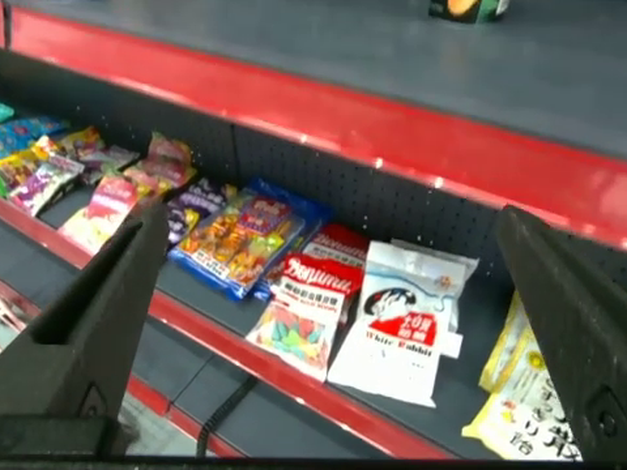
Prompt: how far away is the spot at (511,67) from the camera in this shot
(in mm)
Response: 307

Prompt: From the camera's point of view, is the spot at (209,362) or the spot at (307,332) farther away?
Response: spot at (209,362)

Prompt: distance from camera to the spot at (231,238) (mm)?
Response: 723

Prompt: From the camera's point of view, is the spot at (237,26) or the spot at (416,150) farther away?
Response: spot at (237,26)

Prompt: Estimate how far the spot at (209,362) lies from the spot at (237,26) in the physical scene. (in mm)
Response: 827

